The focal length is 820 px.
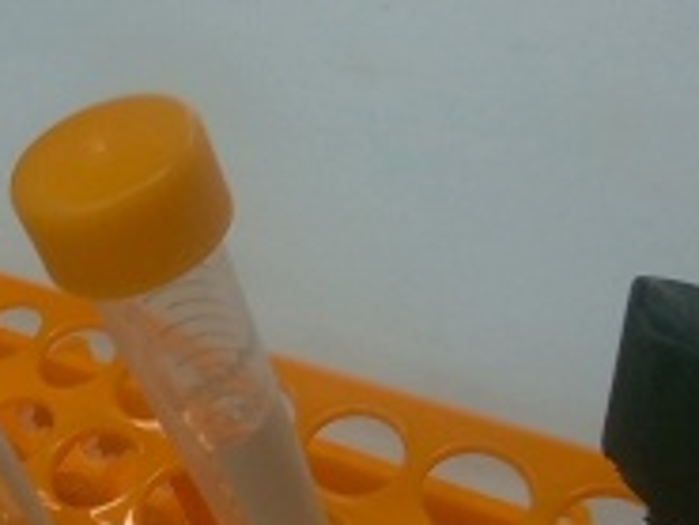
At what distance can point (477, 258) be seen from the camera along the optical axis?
0.847ft

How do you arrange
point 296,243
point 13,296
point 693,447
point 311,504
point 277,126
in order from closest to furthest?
point 693,447 → point 311,504 → point 13,296 → point 296,243 → point 277,126

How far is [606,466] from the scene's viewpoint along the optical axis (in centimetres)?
14.5

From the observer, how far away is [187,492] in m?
0.151

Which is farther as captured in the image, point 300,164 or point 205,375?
point 300,164

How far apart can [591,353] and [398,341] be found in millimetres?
50

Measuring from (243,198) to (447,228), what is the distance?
74 mm

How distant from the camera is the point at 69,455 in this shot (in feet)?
0.513

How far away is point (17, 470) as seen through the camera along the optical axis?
0.127m

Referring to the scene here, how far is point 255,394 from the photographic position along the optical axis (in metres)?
0.102

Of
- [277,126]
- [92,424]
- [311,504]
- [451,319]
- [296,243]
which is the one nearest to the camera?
[311,504]

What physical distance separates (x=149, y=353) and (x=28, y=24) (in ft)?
1.296

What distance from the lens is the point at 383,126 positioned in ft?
1.046

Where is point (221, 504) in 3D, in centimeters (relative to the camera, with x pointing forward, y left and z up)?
(11.5, 1.8, -3.5)

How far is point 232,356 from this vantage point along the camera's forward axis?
0.097m

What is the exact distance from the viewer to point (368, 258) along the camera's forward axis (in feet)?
0.866

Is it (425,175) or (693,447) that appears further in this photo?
(425,175)

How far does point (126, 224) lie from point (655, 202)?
0.729ft

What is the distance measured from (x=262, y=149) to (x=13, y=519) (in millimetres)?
210

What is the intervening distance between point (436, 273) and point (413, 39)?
0.147 m

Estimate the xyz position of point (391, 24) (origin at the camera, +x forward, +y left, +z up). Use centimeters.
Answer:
(37.9, -1.6, 10.4)

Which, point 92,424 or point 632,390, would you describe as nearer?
point 632,390

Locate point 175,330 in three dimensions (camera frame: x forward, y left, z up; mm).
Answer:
(90, 20, -8)
